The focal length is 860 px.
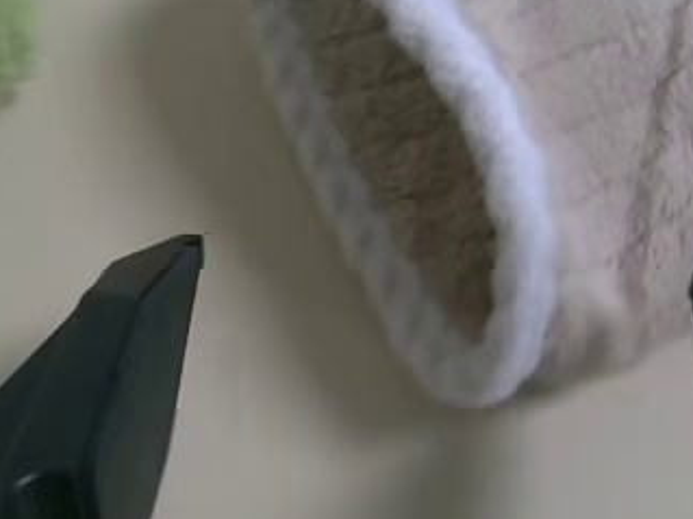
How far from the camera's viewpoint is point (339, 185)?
0.533ft

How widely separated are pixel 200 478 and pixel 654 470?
0.08 metres

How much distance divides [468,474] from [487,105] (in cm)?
6.5

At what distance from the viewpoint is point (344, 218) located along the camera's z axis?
0.532 ft

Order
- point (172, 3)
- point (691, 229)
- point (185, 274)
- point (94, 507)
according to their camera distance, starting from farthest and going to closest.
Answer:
point (172, 3) → point (691, 229) → point (185, 274) → point (94, 507)

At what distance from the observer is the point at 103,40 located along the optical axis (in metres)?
0.18

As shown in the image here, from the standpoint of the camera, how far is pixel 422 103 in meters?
0.16

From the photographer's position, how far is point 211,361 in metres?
0.16

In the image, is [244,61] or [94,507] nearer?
[94,507]

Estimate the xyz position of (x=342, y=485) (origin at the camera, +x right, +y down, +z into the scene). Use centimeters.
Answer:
(-0.1, 3.9, 15.0)

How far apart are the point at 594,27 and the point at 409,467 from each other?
8.9cm

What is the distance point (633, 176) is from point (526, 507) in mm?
61

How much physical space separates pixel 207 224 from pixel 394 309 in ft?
0.13

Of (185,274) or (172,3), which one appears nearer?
(185,274)

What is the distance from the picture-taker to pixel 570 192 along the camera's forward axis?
14.8 cm

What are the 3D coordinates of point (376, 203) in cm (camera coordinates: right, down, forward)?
(0.6, -1.1, 15.9)

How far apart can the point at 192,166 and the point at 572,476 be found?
0.09 meters

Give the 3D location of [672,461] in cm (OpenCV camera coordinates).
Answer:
(5.8, 3.6, 15.1)

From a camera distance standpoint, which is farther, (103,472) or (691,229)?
(691,229)

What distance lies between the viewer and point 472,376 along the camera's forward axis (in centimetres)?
14.4

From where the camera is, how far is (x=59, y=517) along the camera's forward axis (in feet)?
0.27

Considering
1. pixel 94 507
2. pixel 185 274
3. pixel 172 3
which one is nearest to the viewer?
pixel 94 507

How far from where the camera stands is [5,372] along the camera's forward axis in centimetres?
15.4
